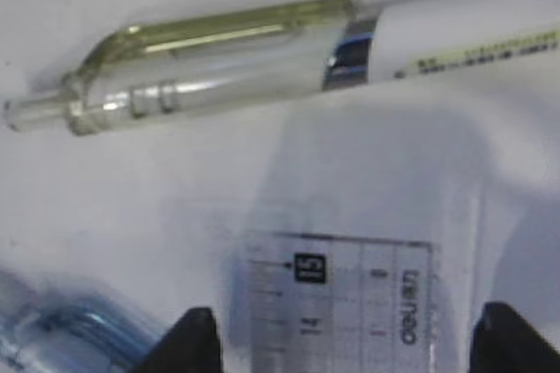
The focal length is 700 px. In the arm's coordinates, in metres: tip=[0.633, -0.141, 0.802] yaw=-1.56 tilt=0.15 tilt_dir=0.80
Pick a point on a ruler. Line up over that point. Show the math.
Ruler: pixel (340, 306)
Going straight down, the gripper lands at: (340, 324)
Error right in the image ≈ 0.001 m
Error up in the image ≈ 0.008 m
Image right, in the arm's axes = (cos(yaw), sin(yaw)) = (cos(-1.56), sin(-1.56)) = (0.011, -1.000)
Image up, in the arm's axes = (-sin(yaw), cos(yaw)) = (1.000, 0.011)
Move = error right × image right + error up × image up = 0.001 × (0.011, -1.000) + 0.008 × (1.000, 0.011) = (0.008, -0.001) m
Goal = tip + move = (0.633, -0.141) + (0.008, -0.001) = (0.641, -0.142) m
Distance to move = √(0.008² + (-0.001)²) = 0.008 m
Lined up before moving (within 0.02 m)? 0.008 < 0.02, so yes
